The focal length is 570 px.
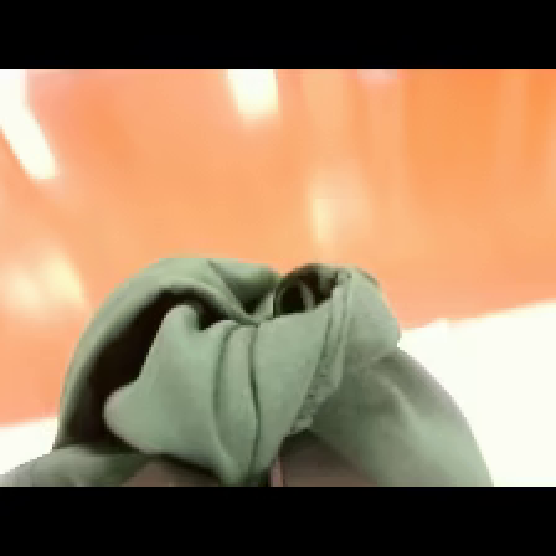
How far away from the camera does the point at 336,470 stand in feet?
0.46
